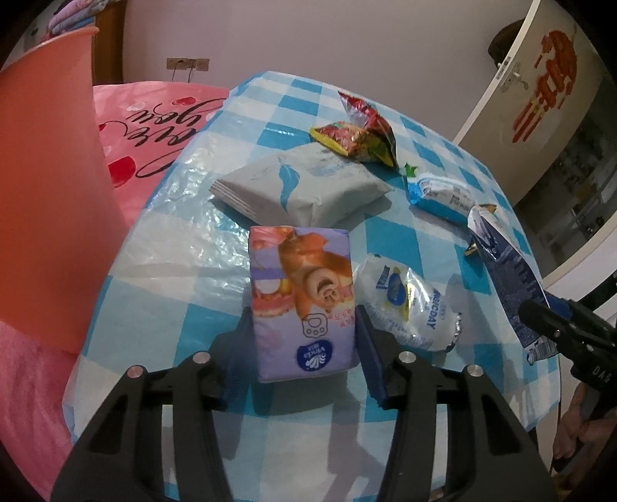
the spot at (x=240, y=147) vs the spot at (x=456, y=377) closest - the spot at (x=456, y=377)
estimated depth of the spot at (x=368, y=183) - 0.186 metres
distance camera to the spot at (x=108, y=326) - 0.098 metres
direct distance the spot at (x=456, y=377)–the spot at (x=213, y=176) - 0.205 metres
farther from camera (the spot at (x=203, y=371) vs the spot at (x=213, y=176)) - the spot at (x=213, y=176)
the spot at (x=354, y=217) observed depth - 0.197 metres
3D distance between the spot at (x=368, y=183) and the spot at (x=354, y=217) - 0.031 metres
